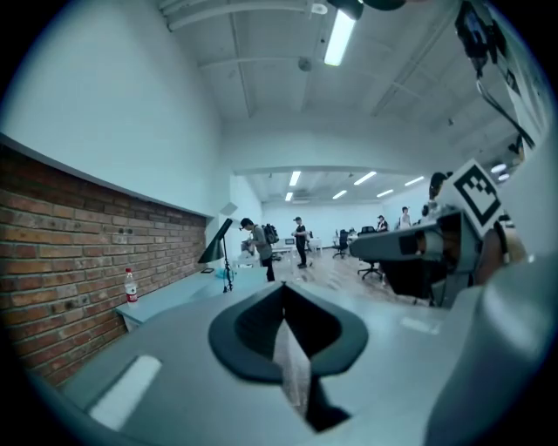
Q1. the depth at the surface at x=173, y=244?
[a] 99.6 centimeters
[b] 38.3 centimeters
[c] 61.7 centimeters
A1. a

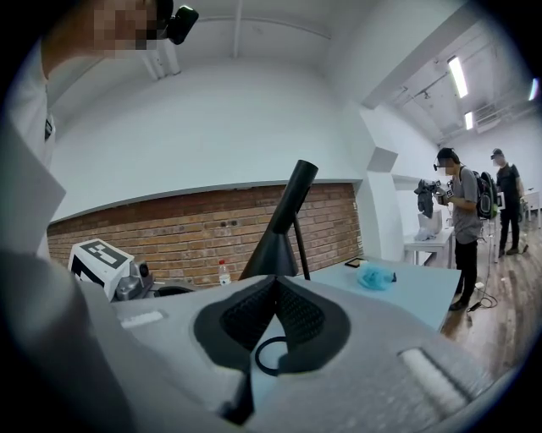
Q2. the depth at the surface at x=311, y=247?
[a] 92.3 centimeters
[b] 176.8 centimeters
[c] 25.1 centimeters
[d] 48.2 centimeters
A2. a

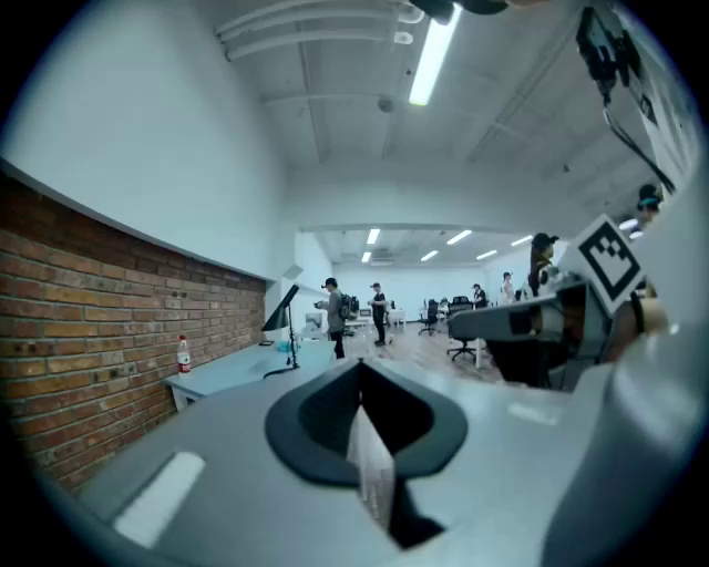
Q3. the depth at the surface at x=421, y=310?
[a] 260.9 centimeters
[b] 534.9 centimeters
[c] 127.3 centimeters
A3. b

